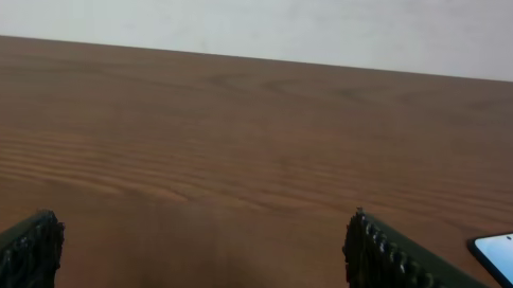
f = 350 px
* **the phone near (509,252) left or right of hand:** right
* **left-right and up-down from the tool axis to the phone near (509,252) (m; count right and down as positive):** 0.248, 0.157
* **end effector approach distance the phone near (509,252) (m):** 0.129
